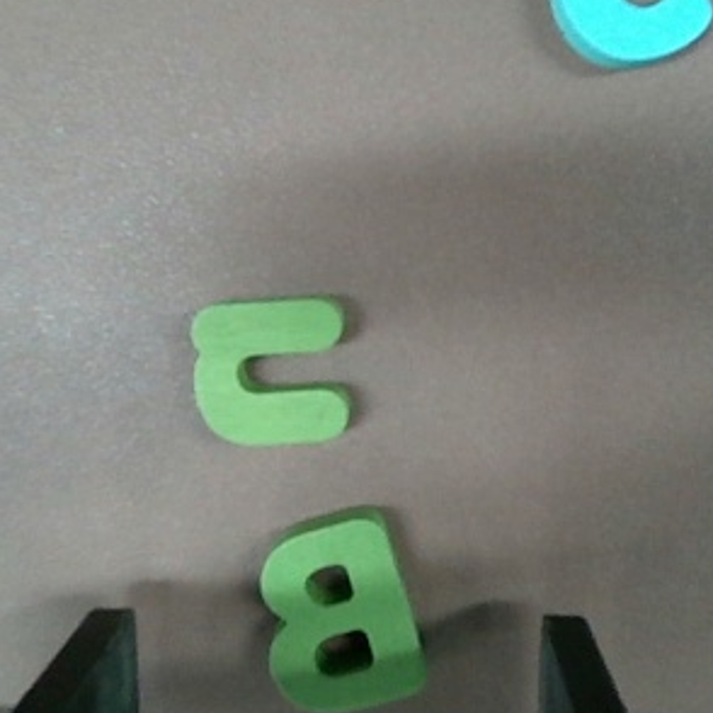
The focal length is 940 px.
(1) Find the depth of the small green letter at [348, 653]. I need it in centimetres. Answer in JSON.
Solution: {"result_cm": 16}
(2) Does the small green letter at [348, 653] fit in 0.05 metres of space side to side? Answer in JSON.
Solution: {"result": true}
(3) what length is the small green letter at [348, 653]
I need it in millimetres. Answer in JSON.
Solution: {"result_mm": 33}
